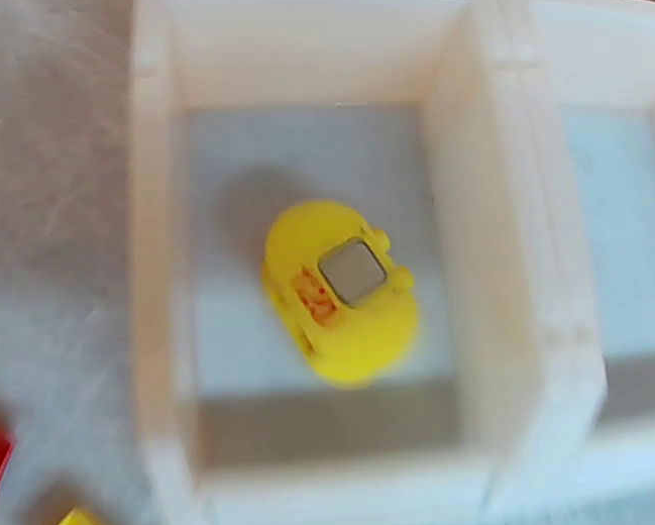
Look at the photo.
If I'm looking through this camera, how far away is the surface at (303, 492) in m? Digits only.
0.200
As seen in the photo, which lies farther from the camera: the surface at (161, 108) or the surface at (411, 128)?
surface at (411, 128)
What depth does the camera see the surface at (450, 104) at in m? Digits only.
0.244
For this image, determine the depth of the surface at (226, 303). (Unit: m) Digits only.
0.254
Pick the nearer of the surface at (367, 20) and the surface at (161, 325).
surface at (161, 325)
